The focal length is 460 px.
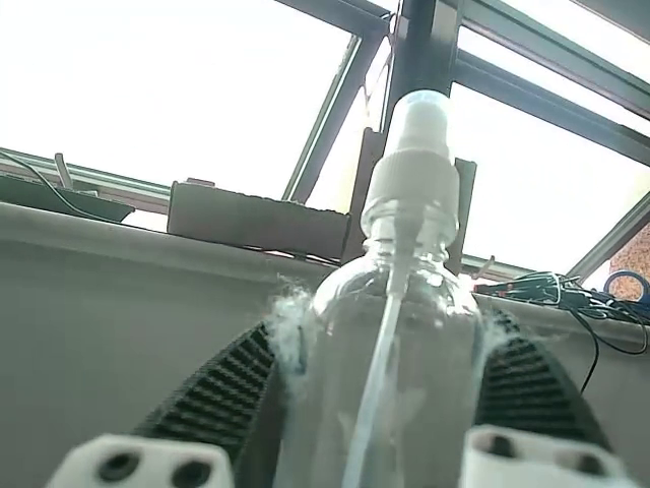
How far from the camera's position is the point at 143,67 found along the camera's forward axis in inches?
28.90

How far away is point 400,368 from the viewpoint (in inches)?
4.46

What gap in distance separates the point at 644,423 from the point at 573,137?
19.58 inches

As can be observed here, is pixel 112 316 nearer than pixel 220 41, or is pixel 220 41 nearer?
pixel 112 316

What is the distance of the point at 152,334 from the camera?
44.4cm

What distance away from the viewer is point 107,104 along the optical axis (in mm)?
759

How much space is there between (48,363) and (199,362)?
13.2cm

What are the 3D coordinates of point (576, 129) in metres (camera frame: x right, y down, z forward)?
(0.424, -0.191, 0.775)

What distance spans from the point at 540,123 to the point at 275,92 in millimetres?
472

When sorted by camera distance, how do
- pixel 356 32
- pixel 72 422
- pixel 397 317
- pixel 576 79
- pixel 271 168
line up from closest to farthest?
1. pixel 397 317
2. pixel 72 422
3. pixel 356 32
4. pixel 576 79
5. pixel 271 168

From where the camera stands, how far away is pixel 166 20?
692mm

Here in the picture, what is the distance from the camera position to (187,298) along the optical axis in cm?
45.6

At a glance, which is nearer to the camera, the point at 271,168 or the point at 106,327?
the point at 106,327

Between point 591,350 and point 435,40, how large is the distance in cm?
49.3

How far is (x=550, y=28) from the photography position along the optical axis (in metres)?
0.665

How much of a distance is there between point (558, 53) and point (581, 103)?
0.120 metres

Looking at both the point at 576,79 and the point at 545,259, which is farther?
the point at 545,259

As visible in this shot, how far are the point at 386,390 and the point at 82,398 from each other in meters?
0.402

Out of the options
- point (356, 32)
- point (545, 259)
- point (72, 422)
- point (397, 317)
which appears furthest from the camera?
point (545, 259)

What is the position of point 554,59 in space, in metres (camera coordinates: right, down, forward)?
(0.341, -0.273, 0.684)

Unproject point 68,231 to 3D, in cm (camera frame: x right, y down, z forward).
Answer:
(-21.4, -1.0, 38.5)

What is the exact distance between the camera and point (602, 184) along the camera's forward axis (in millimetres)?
921

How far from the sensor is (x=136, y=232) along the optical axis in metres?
0.409
